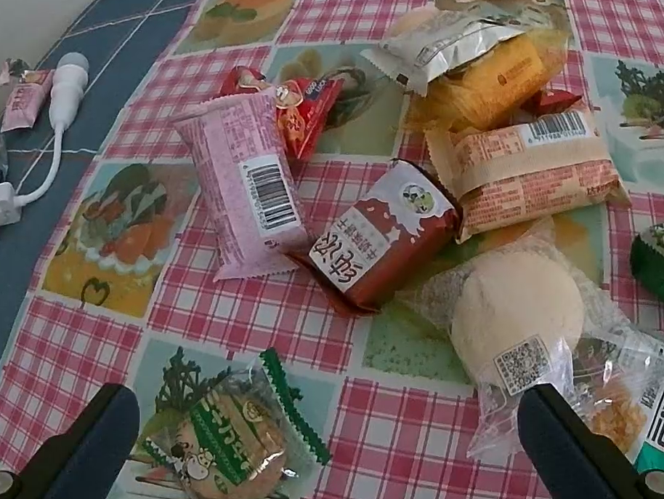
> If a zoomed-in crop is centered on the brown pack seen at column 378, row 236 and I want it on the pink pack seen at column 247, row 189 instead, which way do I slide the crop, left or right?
Left.
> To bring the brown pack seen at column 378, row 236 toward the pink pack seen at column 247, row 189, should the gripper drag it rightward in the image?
No.
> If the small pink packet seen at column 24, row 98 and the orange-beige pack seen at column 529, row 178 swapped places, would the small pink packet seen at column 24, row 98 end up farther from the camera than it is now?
No.
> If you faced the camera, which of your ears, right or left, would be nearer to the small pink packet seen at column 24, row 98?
Right.
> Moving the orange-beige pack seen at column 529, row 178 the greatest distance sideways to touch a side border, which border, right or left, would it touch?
Left.
